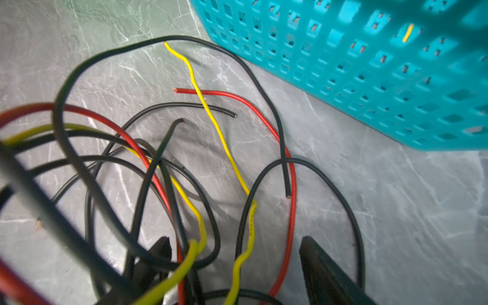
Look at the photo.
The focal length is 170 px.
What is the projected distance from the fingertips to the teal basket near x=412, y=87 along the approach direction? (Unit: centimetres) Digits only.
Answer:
2.1
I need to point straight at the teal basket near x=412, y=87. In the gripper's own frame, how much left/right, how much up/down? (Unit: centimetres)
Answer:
8.0 to the right; 7.6 up
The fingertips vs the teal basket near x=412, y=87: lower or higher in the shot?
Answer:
lower
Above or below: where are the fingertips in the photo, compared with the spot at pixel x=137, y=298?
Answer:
above
